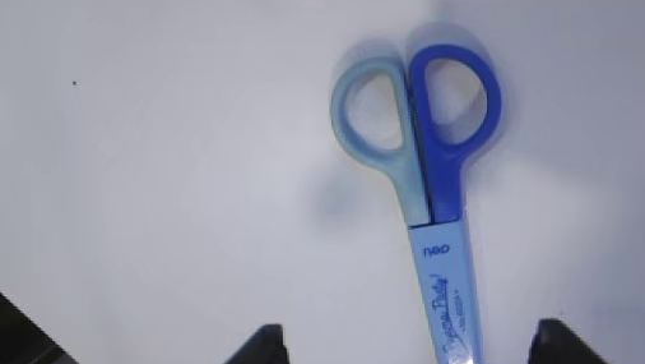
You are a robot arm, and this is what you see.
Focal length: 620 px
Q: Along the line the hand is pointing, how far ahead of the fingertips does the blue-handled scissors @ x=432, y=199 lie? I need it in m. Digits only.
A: 0.085
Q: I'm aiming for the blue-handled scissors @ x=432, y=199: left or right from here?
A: right
